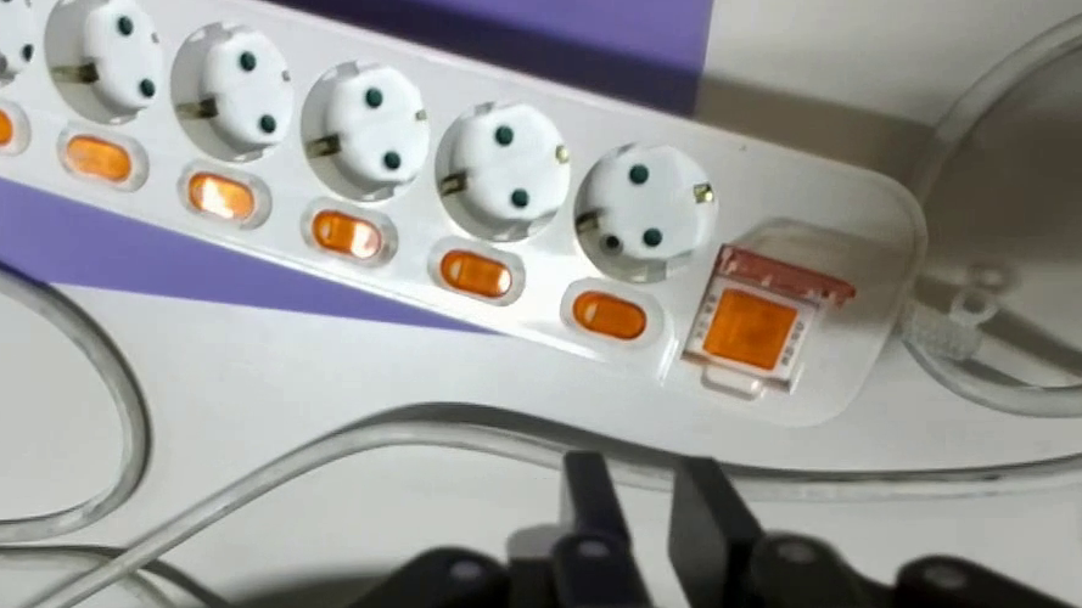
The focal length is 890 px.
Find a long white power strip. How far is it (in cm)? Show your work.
Pixel: (638, 238)
Endpoints: (361, 287), (429, 48)
Apparent size = √((429 - 361)² + (287 - 48)²) = 248 px
Real size ≈ 7.3 cm
Depth = focal length × real size / apparent size = 890 × 7.3 / 248 = 26.2 cm
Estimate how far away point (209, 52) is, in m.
0.277
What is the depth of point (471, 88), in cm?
24.8
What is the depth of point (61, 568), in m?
0.386
